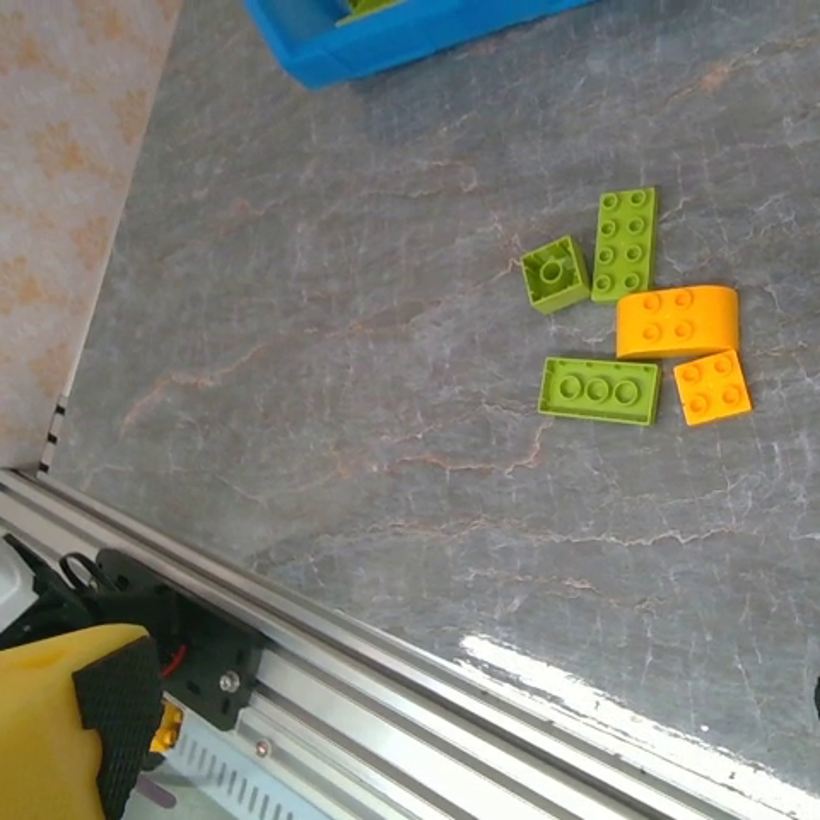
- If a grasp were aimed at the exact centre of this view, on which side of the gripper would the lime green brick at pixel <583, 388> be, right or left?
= right
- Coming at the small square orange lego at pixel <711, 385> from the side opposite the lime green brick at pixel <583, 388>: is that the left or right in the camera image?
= right
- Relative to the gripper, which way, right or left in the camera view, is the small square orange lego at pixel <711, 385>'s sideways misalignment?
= right
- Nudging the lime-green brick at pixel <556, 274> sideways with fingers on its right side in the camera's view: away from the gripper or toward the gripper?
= toward the gripper
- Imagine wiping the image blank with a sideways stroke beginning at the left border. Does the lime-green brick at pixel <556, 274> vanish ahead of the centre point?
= no
